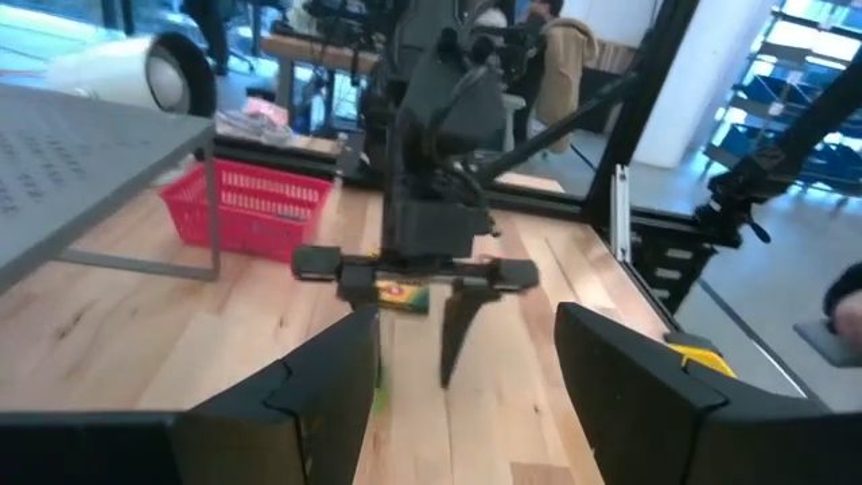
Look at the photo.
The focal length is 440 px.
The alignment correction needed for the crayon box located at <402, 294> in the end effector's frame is 4.4 cm left and 14.2 cm down.
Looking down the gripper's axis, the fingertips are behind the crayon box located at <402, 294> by 30.6 cm.
